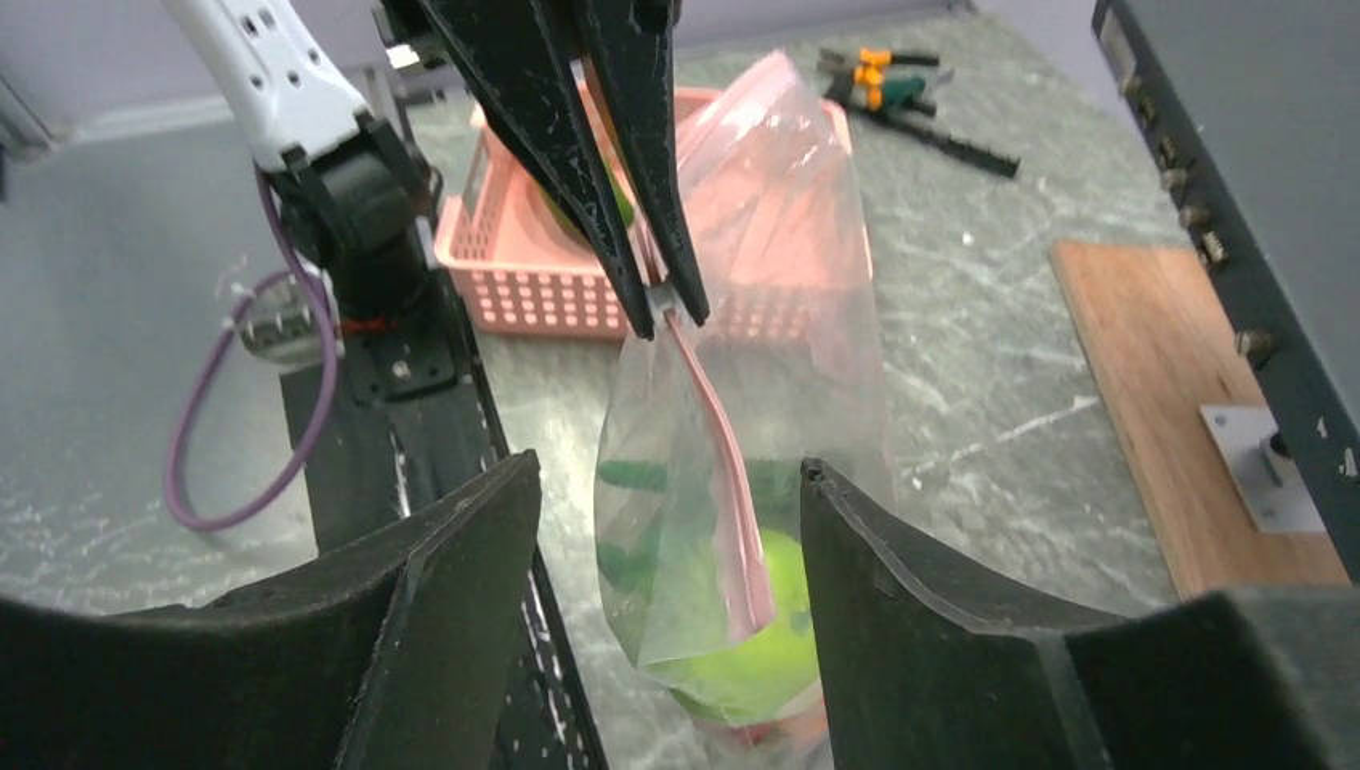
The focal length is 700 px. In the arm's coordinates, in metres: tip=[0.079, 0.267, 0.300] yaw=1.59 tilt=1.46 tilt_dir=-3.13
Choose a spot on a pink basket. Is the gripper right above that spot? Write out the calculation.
Pink basket: pixel (531, 281)
Spot straight below the gripper: (654, 704)
Offset right in the image ≈ -0.091 m
Offset up in the image ≈ 0.252 m
Image right, in the arm's axes = (cos(yaw), sin(yaw)) = (cos(1.59), sin(1.59)) = (-0.019, 1.000)
Image up, in the arm's axes = (-sin(yaw), cos(yaw)) = (-1.000, -0.019)
Move = offset right × image right + offset up × image up = -0.091 × (-0.019, 1.000) + 0.252 × (-1.000, -0.019) = (-0.250, -0.096) m
Goal = tip + move = (0.079, 0.267) + (-0.250, -0.096) = (-0.171, 0.171) m
Length of the move = √((-0.250)² + (-0.096)²) = 0.268 m
Lined up (within 0.02 m)? 0.268 ≥ 0.02, so no
